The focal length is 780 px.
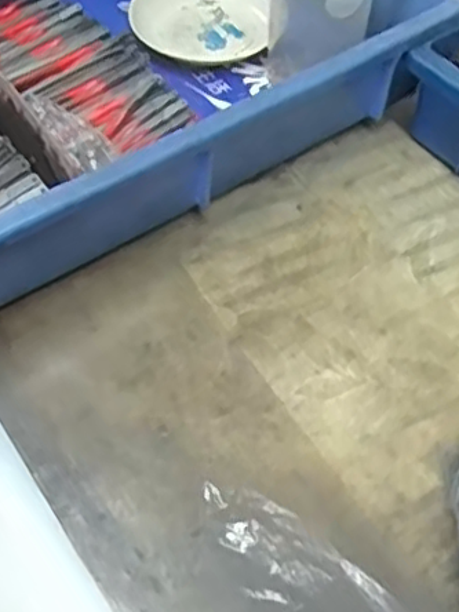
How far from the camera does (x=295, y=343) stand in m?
0.447

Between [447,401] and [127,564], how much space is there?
190mm

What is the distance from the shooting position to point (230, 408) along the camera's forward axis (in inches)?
16.54

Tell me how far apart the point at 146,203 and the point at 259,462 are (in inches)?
6.24

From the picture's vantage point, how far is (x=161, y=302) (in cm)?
45.5

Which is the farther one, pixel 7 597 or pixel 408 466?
pixel 408 466

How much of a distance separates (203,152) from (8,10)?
253 millimetres

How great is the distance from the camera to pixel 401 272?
48.2 cm

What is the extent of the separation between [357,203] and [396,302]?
83 millimetres

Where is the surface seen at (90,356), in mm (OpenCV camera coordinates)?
(-77, 28, 427)

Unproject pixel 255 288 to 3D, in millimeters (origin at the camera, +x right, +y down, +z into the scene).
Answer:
(15, -11, 468)

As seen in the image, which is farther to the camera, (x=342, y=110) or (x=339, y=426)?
(x=342, y=110)

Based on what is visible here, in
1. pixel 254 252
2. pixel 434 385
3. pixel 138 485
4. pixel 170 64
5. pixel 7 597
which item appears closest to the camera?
pixel 7 597

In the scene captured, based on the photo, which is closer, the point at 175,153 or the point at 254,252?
the point at 175,153

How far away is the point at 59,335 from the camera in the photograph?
433 millimetres

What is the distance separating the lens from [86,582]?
355mm

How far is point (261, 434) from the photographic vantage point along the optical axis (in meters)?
0.411

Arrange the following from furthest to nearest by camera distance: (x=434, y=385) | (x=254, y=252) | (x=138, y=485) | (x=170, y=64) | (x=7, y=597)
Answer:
(x=170, y=64)
(x=254, y=252)
(x=434, y=385)
(x=138, y=485)
(x=7, y=597)

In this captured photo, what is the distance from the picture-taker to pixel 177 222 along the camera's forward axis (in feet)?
1.596

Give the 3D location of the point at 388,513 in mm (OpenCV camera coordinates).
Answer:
(77, 101, 391)

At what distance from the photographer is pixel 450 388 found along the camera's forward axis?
1.432 feet

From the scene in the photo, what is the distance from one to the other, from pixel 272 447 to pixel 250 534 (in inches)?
3.89

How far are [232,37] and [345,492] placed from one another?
36.5 centimetres
